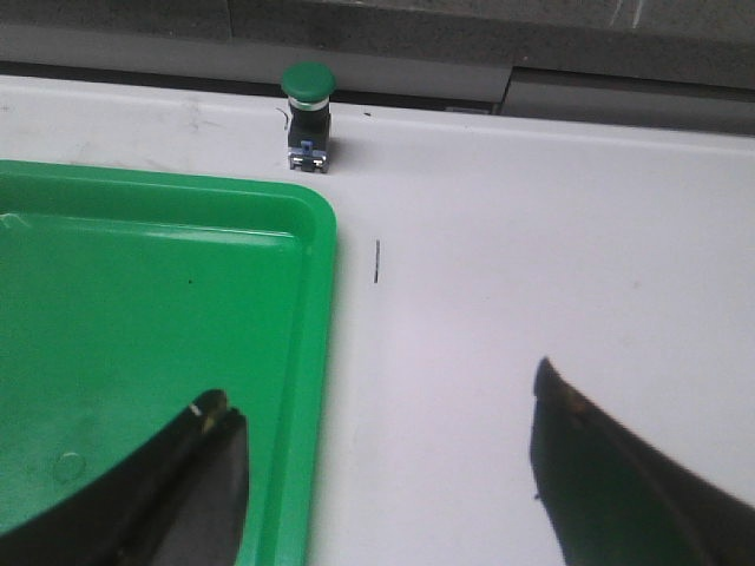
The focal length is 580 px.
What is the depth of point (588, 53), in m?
0.452
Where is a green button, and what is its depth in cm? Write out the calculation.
Position in the image: (308, 81)
Edge pixels: (282, 83), (334, 83)
Apparent span = 334 - 282 = 52 px
True span ≈ 3.6 cm
Depth = focal length * true span / apparent span = 580 * 3.6 / 52 = 40.2 cm
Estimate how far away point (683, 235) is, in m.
0.450
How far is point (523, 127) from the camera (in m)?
0.507
